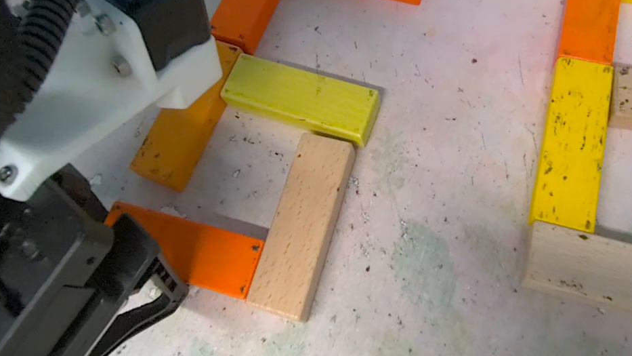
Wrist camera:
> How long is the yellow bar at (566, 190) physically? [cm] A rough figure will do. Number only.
9
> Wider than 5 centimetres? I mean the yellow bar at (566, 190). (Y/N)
N.
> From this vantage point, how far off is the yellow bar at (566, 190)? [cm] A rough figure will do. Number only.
23
